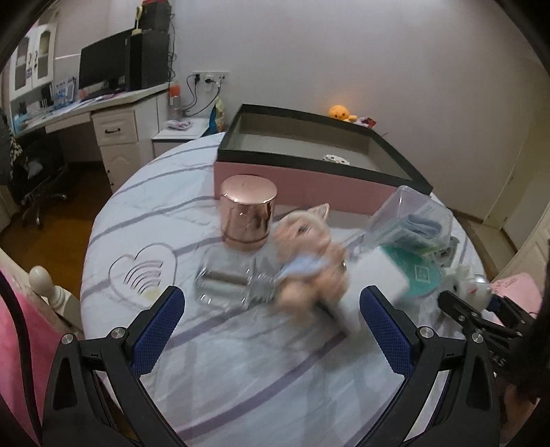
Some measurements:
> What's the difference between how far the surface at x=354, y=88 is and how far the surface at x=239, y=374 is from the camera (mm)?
1012 millimeters.
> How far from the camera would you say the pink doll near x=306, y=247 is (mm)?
126 millimeters.
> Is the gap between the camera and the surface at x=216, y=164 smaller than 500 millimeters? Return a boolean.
True
